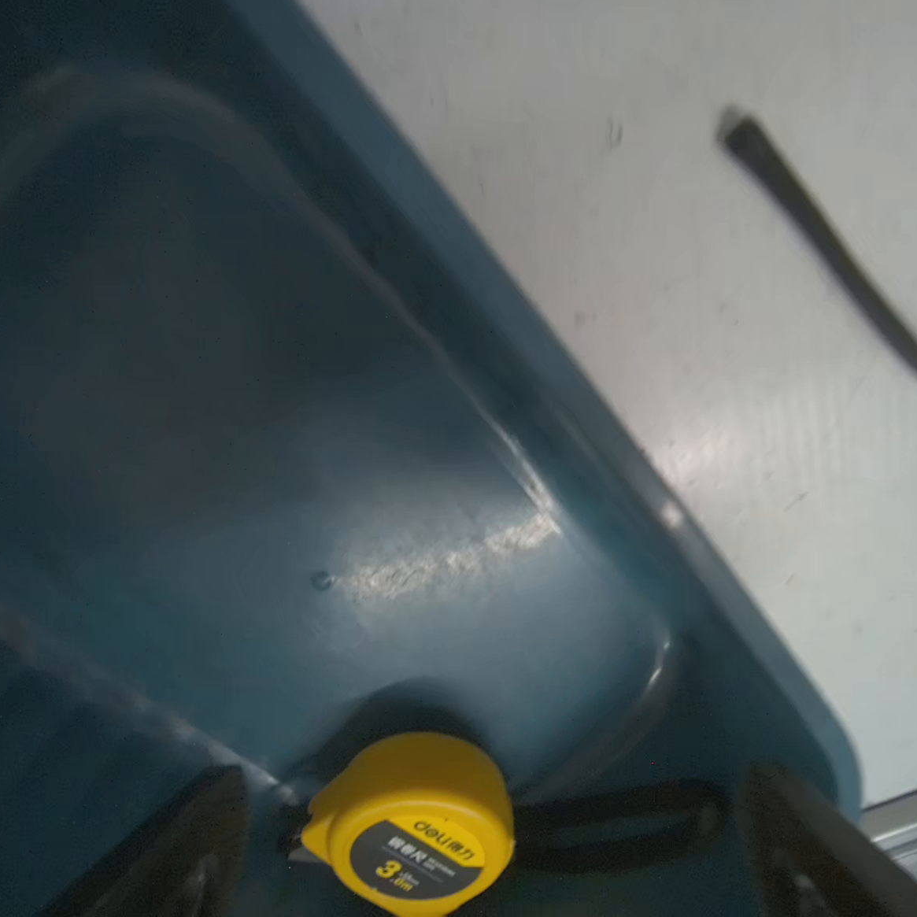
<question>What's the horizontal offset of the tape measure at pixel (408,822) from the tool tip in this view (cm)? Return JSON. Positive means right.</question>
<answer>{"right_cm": -1.4}</answer>
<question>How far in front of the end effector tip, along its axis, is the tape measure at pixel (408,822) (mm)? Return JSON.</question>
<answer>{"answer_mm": 29}</answer>
